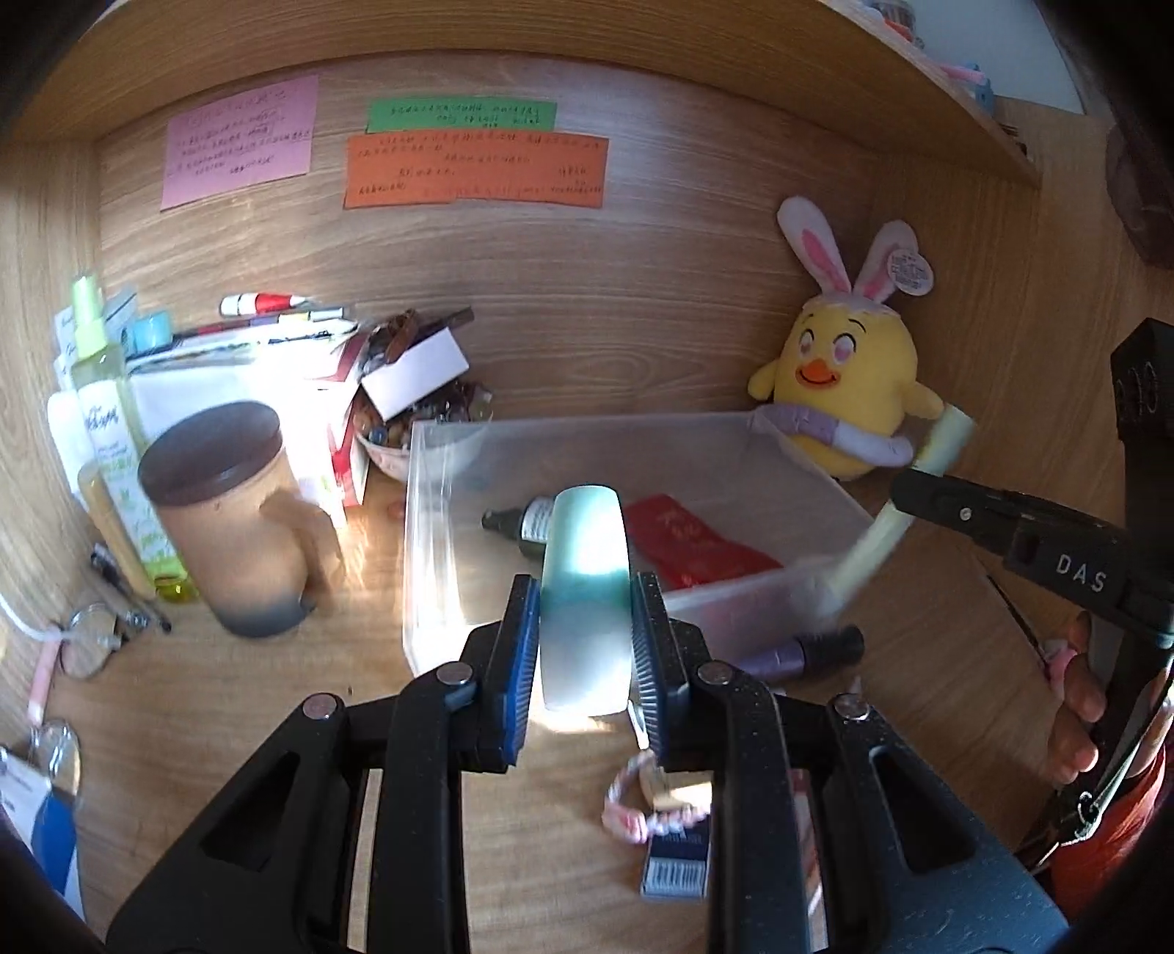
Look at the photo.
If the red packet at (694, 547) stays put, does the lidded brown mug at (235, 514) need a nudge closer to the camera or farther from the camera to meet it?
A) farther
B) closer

A

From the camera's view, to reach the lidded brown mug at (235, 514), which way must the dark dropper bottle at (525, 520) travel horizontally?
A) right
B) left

B

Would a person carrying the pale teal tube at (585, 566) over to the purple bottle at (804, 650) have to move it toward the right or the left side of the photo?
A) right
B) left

A

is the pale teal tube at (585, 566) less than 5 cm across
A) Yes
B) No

A

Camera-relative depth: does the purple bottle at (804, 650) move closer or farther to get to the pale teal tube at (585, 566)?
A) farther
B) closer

B

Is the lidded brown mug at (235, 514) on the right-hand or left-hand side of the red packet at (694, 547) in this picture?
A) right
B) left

B

